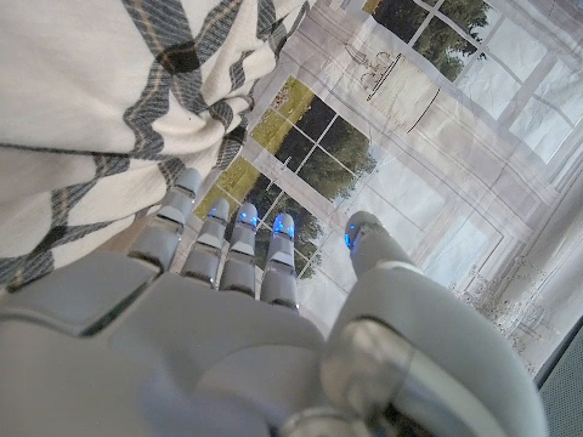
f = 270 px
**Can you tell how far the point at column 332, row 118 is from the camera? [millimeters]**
588 mm

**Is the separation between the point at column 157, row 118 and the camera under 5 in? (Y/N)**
N

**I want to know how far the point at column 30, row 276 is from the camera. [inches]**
9.3 in

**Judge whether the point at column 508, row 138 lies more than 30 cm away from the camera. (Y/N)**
Y

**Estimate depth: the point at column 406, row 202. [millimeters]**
597 mm

